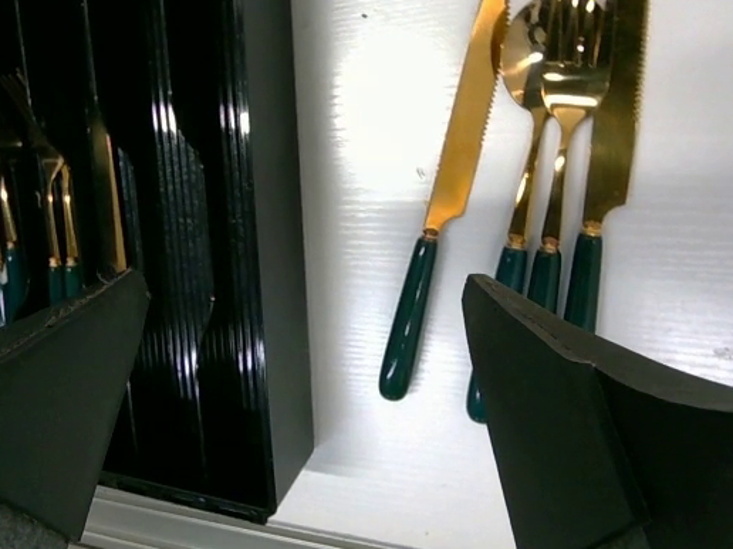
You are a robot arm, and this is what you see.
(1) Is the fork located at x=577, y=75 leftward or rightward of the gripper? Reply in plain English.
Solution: Horizontally, the fork located at x=577, y=75 is offset from the gripper to the right.
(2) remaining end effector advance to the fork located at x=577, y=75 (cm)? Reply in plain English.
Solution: The remaining forward travel before the fingers are even with the fork located at x=577, y=75 is 9.9 centimeters.
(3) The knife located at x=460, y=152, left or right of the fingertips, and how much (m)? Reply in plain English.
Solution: The TCP must translate sideways to align with the knife located at x=460, y=152, by 0.065 meters right.
